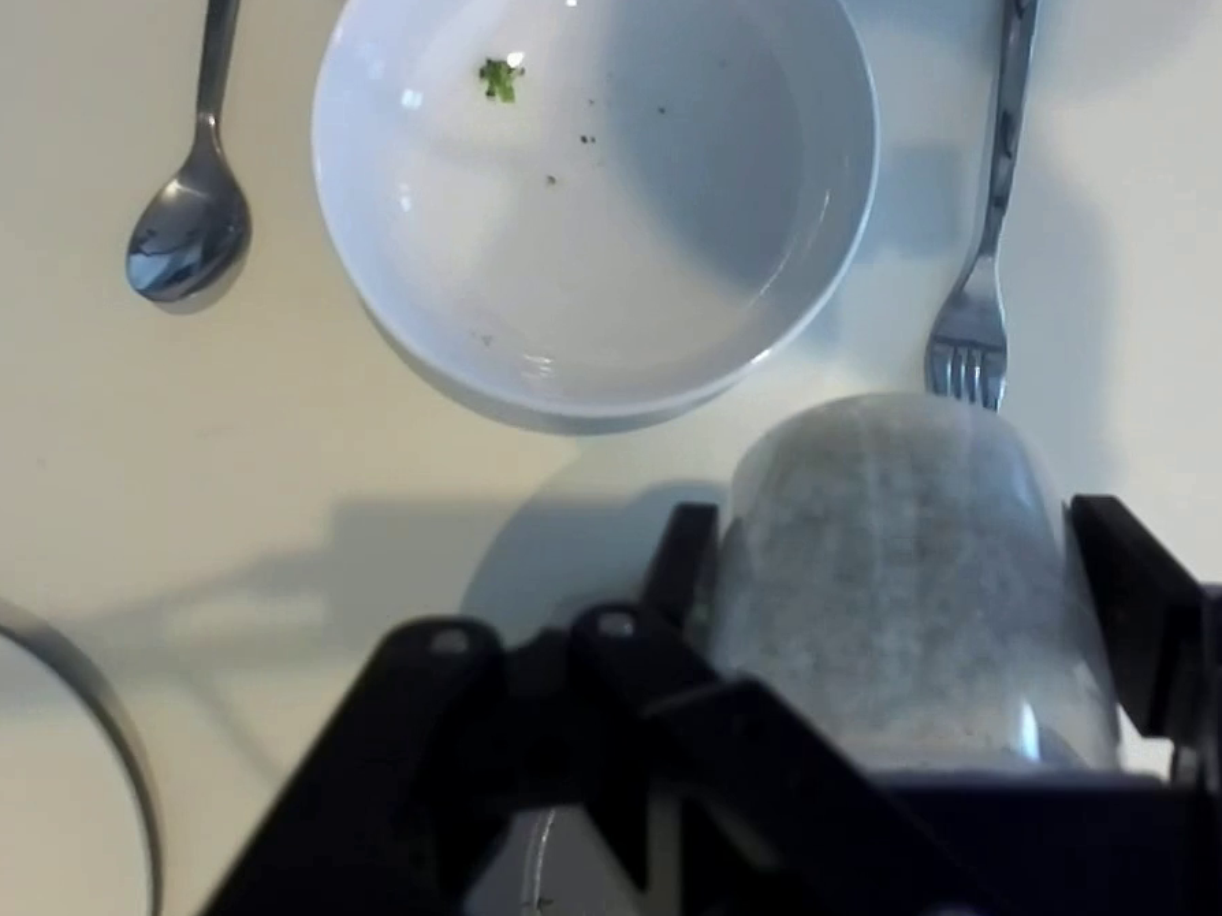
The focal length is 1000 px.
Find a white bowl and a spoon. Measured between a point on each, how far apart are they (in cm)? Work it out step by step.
White bowl: at (592, 233), depth: about 36.1 cm
Spoon: at (192, 230), depth: about 35.3 cm
Offset across the image: about 14.0 cm
Depth offset = 36.1 - 35.3 = 0.8 cm
Distance = sqrt(offset across the image^2 + depth offset^2) = sqrt(14.0^2 + 0.8^2) = 14.0 cm
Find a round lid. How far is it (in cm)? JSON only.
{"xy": [10, 852], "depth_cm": 34.0}
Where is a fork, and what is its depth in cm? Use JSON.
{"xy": [969, 335], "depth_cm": 36.3}
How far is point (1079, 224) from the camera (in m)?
0.369
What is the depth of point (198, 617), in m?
0.359
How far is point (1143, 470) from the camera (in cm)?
36.3
